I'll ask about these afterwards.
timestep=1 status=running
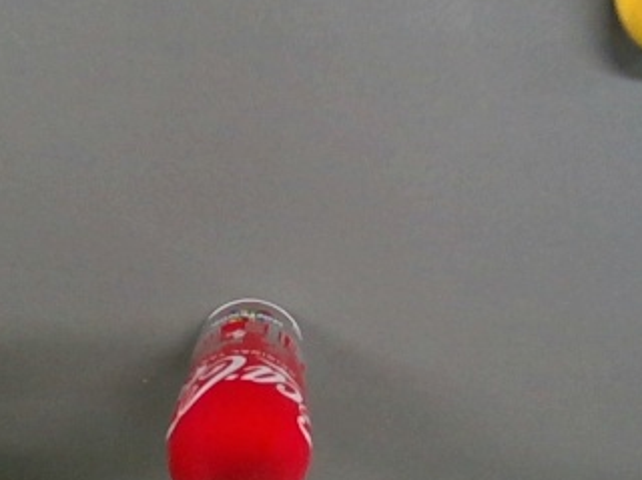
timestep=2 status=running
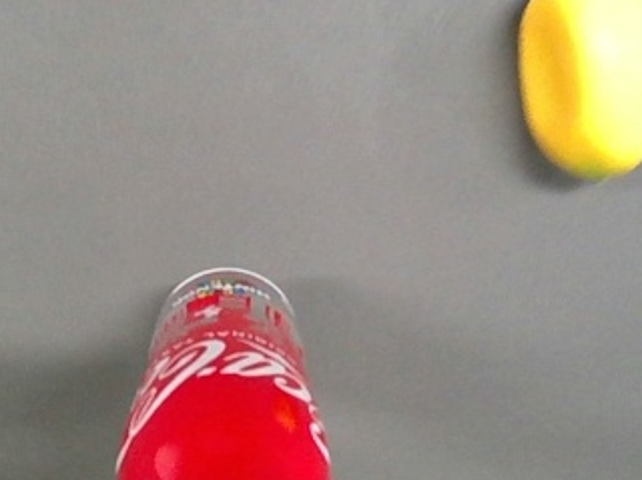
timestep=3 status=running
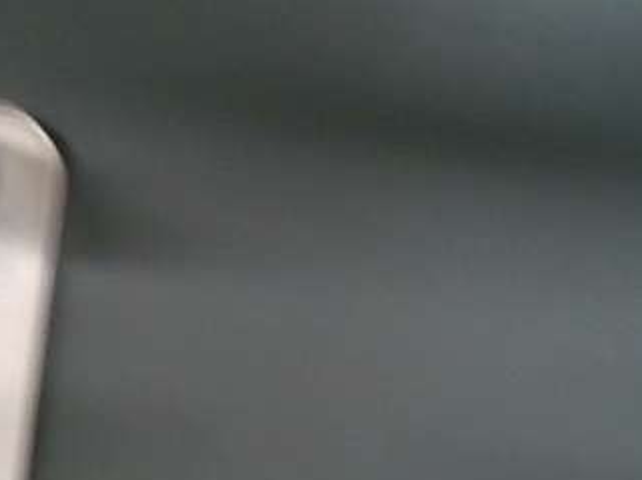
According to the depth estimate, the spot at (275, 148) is 17.5 inches from the camera.
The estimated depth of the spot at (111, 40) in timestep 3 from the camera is 16.7 inches.
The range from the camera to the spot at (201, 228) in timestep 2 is 13.0 inches.
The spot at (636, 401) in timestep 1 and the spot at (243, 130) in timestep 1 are 9.3 inches apart.
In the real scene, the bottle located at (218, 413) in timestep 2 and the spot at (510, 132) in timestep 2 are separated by 8.9 inches, point to point.
